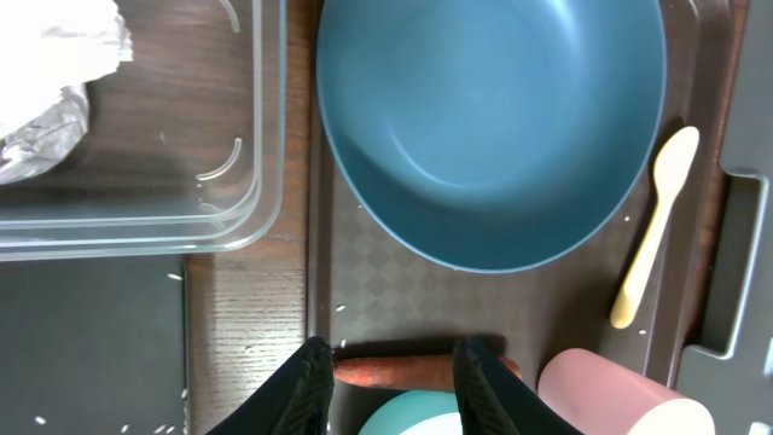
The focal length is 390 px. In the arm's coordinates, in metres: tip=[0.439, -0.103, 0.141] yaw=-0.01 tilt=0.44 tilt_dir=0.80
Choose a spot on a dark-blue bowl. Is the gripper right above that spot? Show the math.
Dark-blue bowl: pixel (492, 97)
Where the gripper would land: (312, 241)
Offset right in the picture ~ 0.113 m
Offset up in the picture ~ 0.088 m
Picture right, in the arm's axes = (cos(yaw), sin(yaw)) = (cos(-0.01), sin(-0.01)) = (1.000, -0.010)
Picture up, in the arm's axes = (-sin(yaw), cos(yaw)) = (0.010, 1.000)
Move = offset right * picture right + offset up * picture up = 0.113 * (1.000, -0.010) + 0.088 * (0.010, 1.000) = (0.114, 0.087) m
Target = tip + move = (0.439, -0.103) + (0.114, 0.087) = (0.553, -0.016) m
Length of the move = sqrt(0.114**2 + 0.087**2) = 0.143 m
Lined up (within 0.02 m)? 0.143 >= 0.02, so no
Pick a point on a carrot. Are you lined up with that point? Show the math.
Carrot: pixel (388, 372)
Where the gripper would land: (312, 241)
Offset right in the picture ~ 0.043 m
Offset up in the picture ~ -0.084 m
Picture right, in the arm's axes = (cos(yaw), sin(yaw)) = (cos(-0.01), sin(-0.01)) = (1.000, -0.010)
Picture up, in the arm's axes = (-sin(yaw), cos(yaw)) = (0.010, 1.000)
Move = offset right * picture right + offset up * picture up = 0.043 * (1.000, -0.010) + (-0.084) * (0.010, 1.000) = (0.042, -0.084) m
Target = tip + move = (0.439, -0.103) + (0.042, -0.084) = (0.481, -0.187) m
Length of the move = sqrt(0.042**2 + (-0.084)**2) = 0.094 m
Lined up (within 0.02 m)? 0.094 >= 0.02, so no
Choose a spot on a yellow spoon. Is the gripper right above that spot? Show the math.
Yellow spoon: pixel (678, 152)
Where the gripper would land: (312, 241)
Offset right in the picture ~ 0.268 m
Offset up in the picture ~ 0.056 m
Picture right, in the arm's axes = (cos(yaw), sin(yaw)) = (cos(-0.01), sin(-0.01)) = (1.000, -0.010)
Picture up, in the arm's axes = (-sin(yaw), cos(yaw)) = (0.010, 1.000)
Move = offset right * picture right + offset up * picture up = 0.268 * (1.000, -0.010) + 0.056 * (0.010, 1.000) = (0.269, 0.053) m
Target = tip + move = (0.439, -0.103) + (0.269, 0.053) = (0.708, -0.050) m
Length of the move = sqrt(0.269**2 + 0.053**2) = 0.274 m
Lined up (within 0.02 m)? 0.274 >= 0.02, so no
